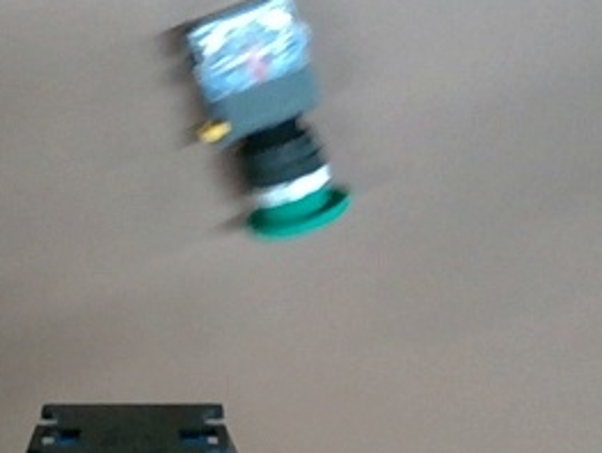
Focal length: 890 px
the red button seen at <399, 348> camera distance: not in the image
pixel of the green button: <266, 117>
